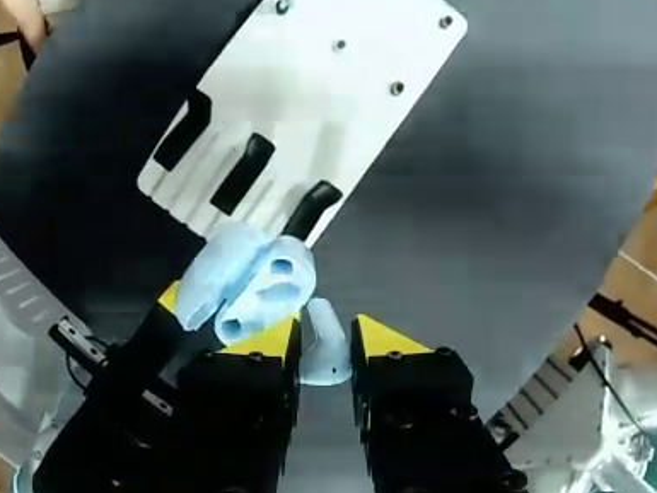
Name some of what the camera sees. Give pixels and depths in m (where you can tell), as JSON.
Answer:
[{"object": "white board", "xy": [325, 50], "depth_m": 0.267}, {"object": "pale earbud", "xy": [319, 342]}, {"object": "open case", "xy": [250, 278], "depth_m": 0.134}, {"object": "black stands", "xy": [241, 171], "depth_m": 0.268}]

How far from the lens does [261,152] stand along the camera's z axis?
0.259 metres

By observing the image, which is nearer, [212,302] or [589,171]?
[212,302]

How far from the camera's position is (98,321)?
326 millimetres

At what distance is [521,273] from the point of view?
34.1cm

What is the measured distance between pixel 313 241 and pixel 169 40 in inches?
8.81

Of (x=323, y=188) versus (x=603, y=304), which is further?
(x=603, y=304)

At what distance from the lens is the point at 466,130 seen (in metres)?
0.299

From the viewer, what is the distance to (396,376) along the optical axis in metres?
0.086

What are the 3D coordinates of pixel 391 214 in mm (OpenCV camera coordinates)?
(55, -28, 313)

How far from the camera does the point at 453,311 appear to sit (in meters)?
0.344

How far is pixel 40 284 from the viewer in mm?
312

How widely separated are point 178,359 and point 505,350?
351 millimetres

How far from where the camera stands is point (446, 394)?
7.8cm

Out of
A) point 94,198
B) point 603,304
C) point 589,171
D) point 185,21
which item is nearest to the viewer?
point 185,21

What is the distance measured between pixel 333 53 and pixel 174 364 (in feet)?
1.100

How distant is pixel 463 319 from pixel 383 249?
11.8cm

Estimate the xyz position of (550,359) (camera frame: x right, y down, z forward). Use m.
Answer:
(0.408, 0.228, 0.564)
